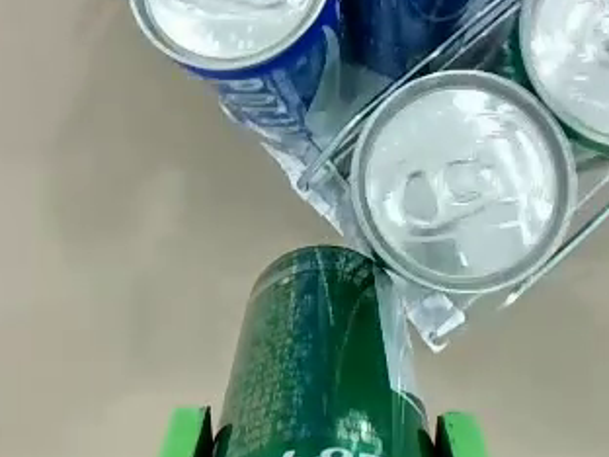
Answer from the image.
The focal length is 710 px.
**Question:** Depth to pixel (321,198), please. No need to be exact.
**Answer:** about 30cm

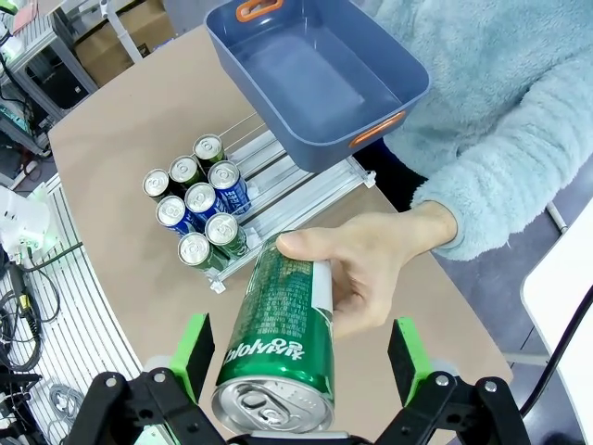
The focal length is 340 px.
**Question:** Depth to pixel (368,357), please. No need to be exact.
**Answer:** about 57cm

